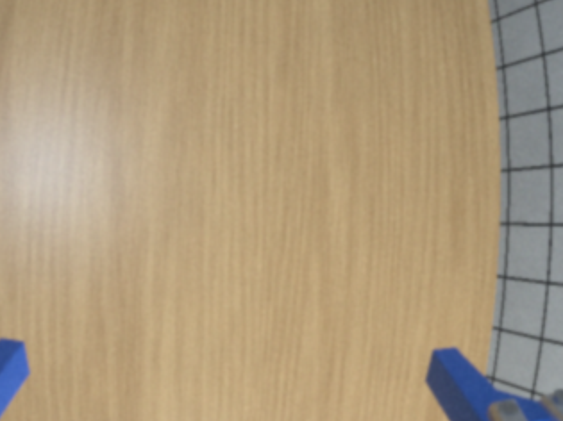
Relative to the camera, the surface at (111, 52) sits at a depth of 0.206 metres.
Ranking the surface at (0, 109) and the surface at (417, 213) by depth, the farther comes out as the surface at (417, 213).
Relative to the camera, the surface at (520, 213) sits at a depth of 0.463 metres.
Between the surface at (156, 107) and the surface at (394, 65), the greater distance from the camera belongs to the surface at (394, 65).
